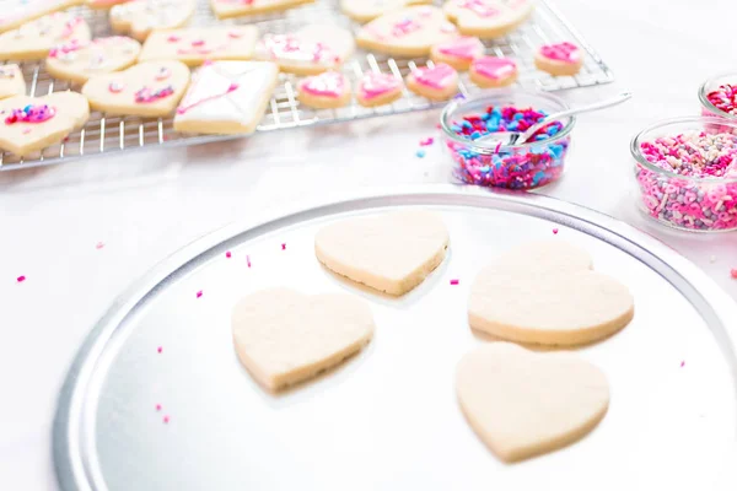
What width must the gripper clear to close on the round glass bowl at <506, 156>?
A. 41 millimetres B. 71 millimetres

B

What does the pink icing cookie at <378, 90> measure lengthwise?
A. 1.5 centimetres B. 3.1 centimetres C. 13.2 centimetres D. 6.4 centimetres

B

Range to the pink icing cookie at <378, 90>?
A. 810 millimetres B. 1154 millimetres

A

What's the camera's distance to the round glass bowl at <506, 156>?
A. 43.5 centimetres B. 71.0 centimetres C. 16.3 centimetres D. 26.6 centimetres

B

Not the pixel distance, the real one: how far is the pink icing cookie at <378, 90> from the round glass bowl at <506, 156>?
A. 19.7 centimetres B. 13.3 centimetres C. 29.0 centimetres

B

